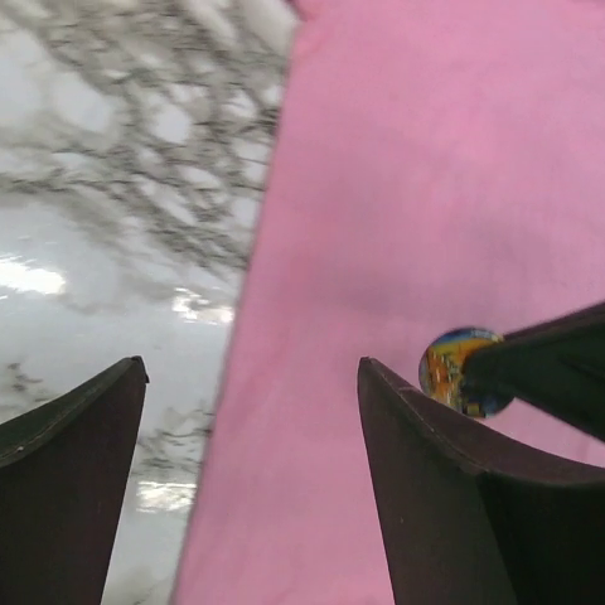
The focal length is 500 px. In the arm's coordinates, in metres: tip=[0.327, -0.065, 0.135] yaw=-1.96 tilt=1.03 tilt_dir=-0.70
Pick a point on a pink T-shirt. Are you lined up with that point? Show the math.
Pink T-shirt: pixel (470, 175)
Going straight down, the gripper lands at: (153, 360)
Gap right in the image ≈ 0.229 m
Gap up in the image ≈ 0.132 m
Image right, in the arm's axes = (cos(yaw), sin(yaw)) = (cos(-1.96), sin(-1.96)) = (-0.379, -0.925)
Image up, in the arm's axes = (-sin(yaw), cos(yaw)) = (0.925, -0.379)
Move = gap right · image right + gap up · image up = 0.229 · (-0.379, -0.925) + 0.132 · (0.925, -0.379) = (0.035, -0.262) m
Target = tip + move = (0.327, -0.065) + (0.035, -0.262) = (0.362, -0.327) m
Length of the move = √(0.035² + (-0.262)²) = 0.264 m
Lined up (within 0.02 m)? 0.264 ≥ 0.02, so no
